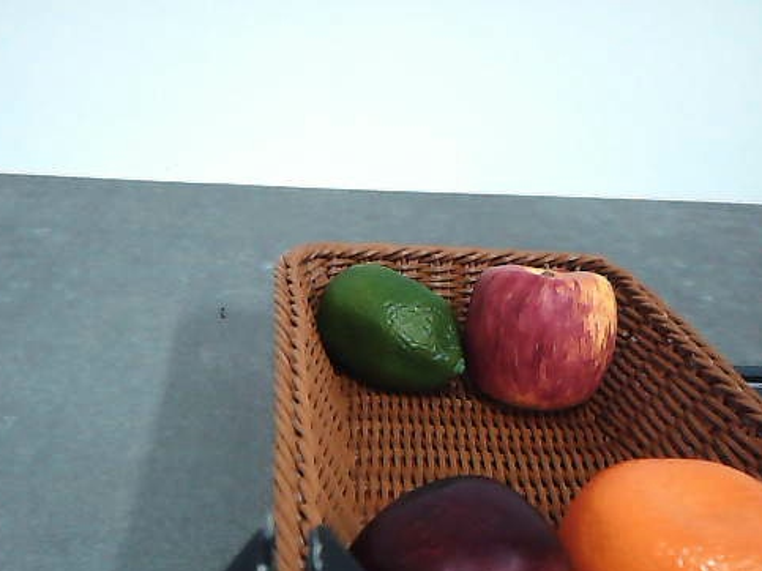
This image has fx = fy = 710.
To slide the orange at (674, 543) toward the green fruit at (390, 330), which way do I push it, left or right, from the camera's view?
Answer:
left
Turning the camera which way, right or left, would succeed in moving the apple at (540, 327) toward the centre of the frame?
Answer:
right
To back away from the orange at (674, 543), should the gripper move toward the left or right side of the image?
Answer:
left
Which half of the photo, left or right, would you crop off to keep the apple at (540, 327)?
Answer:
left
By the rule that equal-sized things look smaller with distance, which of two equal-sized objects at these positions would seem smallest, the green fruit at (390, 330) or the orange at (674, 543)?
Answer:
the green fruit
